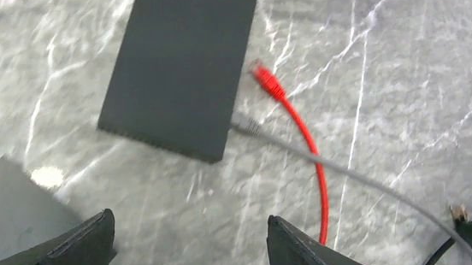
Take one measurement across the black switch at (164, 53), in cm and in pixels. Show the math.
Physical size ~ 9.7 cm
Endpoints: (122, 41), (239, 76)
Apparent size = sqrt((239 - 122)**2 + (76 - 41)**2) = 122 px
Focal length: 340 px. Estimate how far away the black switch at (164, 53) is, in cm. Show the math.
Depth = focal length * physical size / apparent size = 340 * 9.7 / 122 = 27.0 cm
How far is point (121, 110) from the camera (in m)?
0.24
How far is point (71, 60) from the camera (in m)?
0.26
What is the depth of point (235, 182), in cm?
29.8
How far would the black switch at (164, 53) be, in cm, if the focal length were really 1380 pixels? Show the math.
Depth = focal length * physical size / apparent size = 1380 * 9.7 / 122 = 109.7 cm
